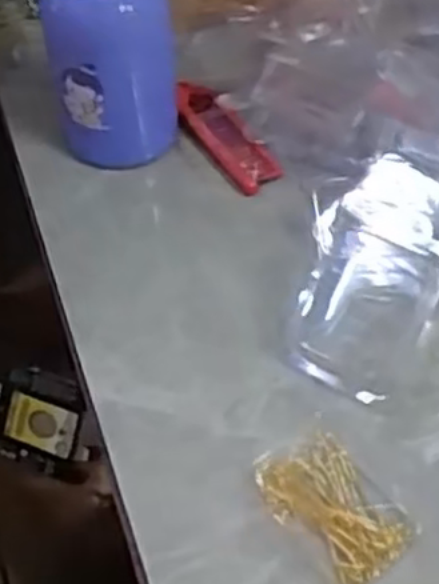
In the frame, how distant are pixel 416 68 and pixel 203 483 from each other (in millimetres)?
301

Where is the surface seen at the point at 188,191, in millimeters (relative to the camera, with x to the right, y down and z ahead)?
(-20, -66, 577)

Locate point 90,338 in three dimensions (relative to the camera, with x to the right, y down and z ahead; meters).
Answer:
(-0.071, 0.025, 0.498)

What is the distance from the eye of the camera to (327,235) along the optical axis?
0.498m

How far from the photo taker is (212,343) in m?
0.493

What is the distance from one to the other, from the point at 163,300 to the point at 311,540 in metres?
0.164

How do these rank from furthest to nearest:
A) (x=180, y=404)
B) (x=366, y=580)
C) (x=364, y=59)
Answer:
(x=364, y=59) → (x=180, y=404) → (x=366, y=580)

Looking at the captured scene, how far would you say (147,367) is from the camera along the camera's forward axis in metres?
0.486

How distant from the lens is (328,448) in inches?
17.60

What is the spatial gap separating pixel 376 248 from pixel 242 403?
114mm

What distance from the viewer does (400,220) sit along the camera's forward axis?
1.614ft

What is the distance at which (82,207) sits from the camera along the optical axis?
566 mm

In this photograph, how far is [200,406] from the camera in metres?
0.470

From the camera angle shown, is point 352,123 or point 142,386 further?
point 352,123

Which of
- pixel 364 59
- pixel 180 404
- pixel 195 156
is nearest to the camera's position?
pixel 180 404

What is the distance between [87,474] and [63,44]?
43.4 centimetres

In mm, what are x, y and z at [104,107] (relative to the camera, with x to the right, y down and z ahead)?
(-69, -111, 533)

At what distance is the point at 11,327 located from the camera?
89.4 centimetres

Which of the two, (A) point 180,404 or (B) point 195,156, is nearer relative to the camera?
(A) point 180,404

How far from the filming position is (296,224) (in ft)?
1.779

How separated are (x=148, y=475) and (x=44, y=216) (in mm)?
196

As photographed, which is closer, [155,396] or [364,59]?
[155,396]

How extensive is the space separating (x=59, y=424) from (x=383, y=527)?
0.445 meters
